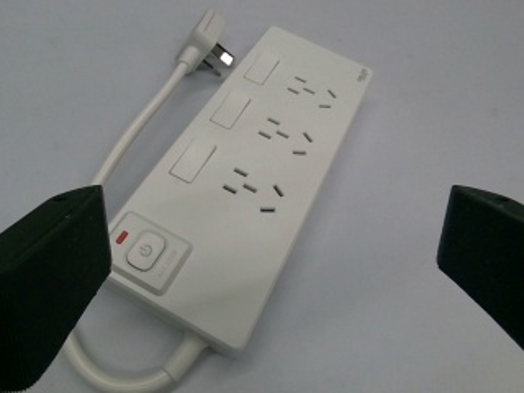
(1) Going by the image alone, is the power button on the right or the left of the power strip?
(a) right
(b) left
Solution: (b)
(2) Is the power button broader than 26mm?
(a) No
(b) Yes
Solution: (a)
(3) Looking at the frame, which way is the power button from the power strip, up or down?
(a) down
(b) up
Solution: (a)
